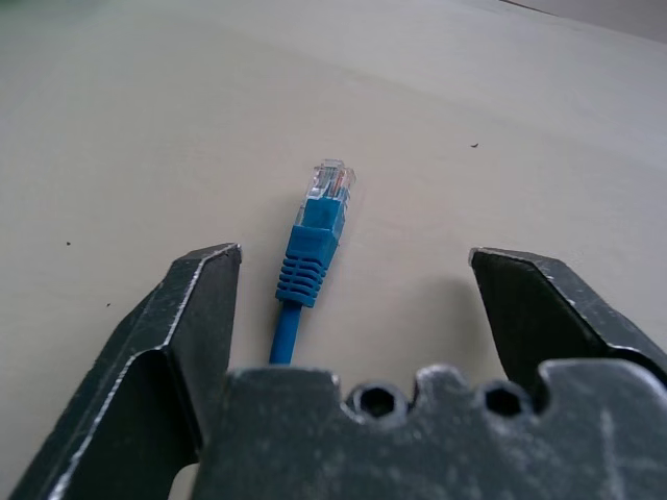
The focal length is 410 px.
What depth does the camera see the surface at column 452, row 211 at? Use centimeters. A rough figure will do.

Around 12 cm

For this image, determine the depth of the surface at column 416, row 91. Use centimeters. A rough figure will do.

Around 15 cm

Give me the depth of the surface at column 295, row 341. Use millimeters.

Around 102 mm

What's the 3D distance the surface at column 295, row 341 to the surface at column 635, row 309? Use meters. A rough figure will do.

Around 0.09 m

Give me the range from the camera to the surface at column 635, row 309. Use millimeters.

Around 104 mm

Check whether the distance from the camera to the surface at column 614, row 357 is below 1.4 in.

No

